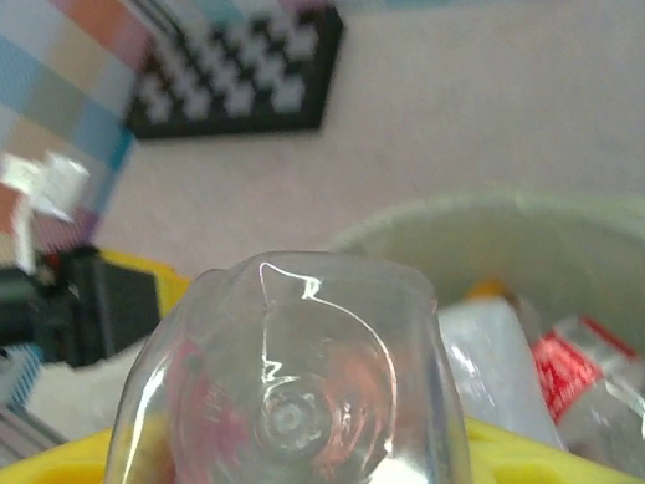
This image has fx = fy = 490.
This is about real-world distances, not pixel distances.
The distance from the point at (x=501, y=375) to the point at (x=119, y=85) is 83 cm.
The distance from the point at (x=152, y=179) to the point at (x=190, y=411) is 76 cm.
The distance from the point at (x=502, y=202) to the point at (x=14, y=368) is 83 cm.
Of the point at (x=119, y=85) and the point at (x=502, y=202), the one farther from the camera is the point at (x=119, y=85).
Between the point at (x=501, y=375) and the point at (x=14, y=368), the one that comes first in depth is the point at (x=501, y=375).
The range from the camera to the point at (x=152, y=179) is 77 cm.
